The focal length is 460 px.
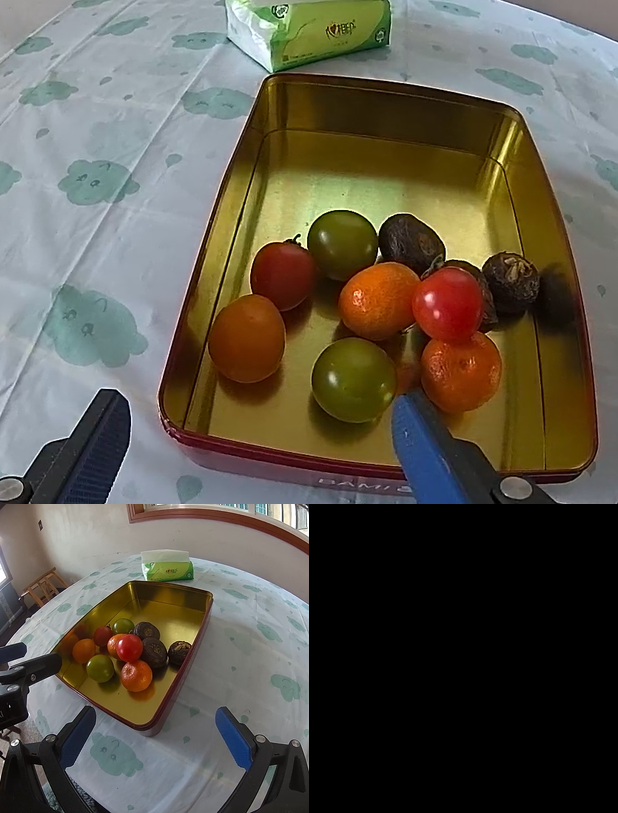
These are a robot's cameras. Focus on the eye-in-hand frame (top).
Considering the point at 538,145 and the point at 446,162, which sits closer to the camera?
the point at 446,162

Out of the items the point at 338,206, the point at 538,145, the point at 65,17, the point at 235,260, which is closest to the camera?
the point at 235,260

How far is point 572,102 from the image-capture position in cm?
39.1

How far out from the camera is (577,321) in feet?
0.604

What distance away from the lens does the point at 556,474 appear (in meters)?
0.138

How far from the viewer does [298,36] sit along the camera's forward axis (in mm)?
363

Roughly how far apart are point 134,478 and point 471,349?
6.33 inches

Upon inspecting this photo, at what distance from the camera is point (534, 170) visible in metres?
0.253

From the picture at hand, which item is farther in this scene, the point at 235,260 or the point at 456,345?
the point at 235,260

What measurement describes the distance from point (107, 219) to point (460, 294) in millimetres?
213

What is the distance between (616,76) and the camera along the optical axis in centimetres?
45.2

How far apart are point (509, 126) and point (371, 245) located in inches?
5.73

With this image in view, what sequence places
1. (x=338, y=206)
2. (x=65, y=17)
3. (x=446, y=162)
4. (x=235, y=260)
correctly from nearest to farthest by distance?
(x=235, y=260) → (x=338, y=206) → (x=446, y=162) → (x=65, y=17)

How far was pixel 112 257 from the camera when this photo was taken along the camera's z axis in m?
0.251

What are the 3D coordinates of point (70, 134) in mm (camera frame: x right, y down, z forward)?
(-190, -98, 325)

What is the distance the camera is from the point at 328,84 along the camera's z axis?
0.289 metres

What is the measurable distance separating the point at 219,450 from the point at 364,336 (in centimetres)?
8.7

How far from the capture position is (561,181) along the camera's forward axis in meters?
0.312

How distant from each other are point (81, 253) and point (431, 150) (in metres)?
0.247

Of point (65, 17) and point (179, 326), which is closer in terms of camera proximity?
point (179, 326)

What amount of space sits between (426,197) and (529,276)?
89mm

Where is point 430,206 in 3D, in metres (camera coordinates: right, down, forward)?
(0.078, -0.030, 0.285)

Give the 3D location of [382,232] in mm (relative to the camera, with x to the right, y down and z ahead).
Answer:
(39, -11, 238)
